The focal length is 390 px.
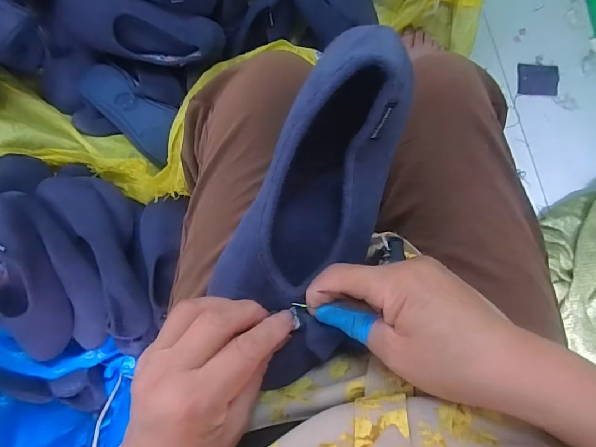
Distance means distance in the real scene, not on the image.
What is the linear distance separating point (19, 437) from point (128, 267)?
419 mm

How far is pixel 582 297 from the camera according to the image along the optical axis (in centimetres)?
75.6

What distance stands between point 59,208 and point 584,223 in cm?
92.0

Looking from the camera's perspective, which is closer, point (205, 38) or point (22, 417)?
point (205, 38)

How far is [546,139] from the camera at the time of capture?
792 mm

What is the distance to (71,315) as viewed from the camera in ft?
1.90

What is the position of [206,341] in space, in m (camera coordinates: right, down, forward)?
(-0.052, 0.066, 0.220)

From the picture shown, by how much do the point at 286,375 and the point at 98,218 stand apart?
17.37 inches

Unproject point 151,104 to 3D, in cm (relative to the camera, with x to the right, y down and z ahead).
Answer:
(-23.8, -19.4, 63.8)

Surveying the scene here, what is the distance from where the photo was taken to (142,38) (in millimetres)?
658

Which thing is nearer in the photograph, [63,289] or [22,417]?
[63,289]

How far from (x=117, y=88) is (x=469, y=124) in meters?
0.55

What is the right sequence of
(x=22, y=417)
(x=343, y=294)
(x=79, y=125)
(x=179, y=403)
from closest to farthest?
(x=179, y=403) → (x=343, y=294) → (x=79, y=125) → (x=22, y=417)

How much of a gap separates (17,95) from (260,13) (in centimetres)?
43.0

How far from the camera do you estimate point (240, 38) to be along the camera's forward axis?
0.72 meters

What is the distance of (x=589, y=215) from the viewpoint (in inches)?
30.11

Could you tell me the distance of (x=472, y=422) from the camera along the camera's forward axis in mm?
221

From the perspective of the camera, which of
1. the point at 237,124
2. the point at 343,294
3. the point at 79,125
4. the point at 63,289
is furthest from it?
the point at 79,125

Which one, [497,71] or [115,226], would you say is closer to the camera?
[115,226]

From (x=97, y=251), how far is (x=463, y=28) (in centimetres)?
73.2

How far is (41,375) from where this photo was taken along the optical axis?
26.05 inches

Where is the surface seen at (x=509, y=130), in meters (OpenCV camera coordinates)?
(0.431, -0.189, 0.797)

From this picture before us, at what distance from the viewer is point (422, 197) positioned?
0.34 metres
